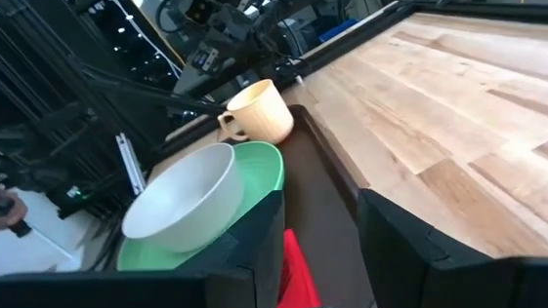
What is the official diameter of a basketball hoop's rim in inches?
The official inside diameter of a basketball hoop's rim is 18 inches.
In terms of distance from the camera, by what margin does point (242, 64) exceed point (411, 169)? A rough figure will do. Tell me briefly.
It's 41 centimeters farther away.
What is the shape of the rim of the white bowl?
The rim of the white bowl is round.
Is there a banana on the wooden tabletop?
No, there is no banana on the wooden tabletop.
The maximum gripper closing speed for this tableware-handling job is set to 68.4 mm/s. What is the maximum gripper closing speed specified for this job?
68.4 mm/s
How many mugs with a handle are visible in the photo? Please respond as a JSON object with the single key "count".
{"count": 1}
